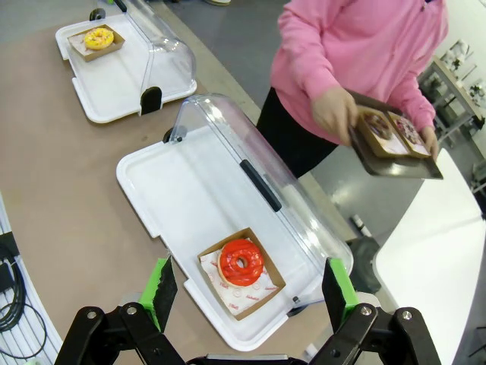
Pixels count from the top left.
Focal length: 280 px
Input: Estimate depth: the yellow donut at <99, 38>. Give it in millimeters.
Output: ~645 millimeters
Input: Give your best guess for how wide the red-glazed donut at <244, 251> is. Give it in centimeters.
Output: ~8.9 centimeters
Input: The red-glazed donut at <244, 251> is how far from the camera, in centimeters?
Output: ~52.3 centimeters
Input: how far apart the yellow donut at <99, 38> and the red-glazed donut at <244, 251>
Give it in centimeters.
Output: ~71.5 centimeters
